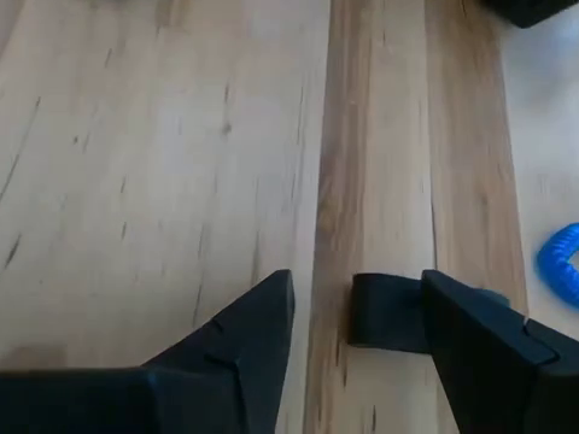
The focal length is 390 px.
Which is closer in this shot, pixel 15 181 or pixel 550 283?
pixel 15 181

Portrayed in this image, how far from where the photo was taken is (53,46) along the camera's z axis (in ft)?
0.34

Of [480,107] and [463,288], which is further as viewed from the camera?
[480,107]

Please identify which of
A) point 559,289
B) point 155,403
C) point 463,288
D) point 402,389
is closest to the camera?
point 155,403

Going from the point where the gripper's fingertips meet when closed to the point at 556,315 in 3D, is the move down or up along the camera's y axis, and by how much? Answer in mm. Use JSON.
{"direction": "down", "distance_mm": 19}

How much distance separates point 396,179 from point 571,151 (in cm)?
10.1

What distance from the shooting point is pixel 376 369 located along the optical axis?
11.0 cm

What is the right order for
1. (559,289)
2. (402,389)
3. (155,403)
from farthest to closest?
(559,289) > (402,389) > (155,403)

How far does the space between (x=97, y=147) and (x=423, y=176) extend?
3.96 inches

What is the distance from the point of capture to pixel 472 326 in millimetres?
73

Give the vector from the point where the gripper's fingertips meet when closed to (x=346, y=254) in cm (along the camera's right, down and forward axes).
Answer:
(-0.4, -0.7, 0.9)

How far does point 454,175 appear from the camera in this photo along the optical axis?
5.47 inches

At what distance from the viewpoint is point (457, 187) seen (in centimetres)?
13.8

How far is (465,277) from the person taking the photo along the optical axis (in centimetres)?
12.9

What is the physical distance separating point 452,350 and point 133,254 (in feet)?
0.25

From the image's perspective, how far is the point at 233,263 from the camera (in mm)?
105

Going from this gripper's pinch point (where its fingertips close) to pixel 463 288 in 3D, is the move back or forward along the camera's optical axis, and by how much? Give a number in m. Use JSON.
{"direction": "back", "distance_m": 0.020}

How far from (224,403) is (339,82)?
10.9 centimetres

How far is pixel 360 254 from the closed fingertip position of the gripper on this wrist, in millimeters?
12

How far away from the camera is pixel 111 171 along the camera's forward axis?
0.10 metres

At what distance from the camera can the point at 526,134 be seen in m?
0.16

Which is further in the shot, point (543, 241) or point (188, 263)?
point (543, 241)

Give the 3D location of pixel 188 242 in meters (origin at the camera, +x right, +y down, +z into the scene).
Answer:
(-0.025, 0.007, 0.103)

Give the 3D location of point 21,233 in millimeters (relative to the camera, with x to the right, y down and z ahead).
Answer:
(-59, 4, 92)

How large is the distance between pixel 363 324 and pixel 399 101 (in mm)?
82

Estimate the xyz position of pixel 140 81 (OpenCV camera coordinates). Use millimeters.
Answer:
(-40, -37, 110)
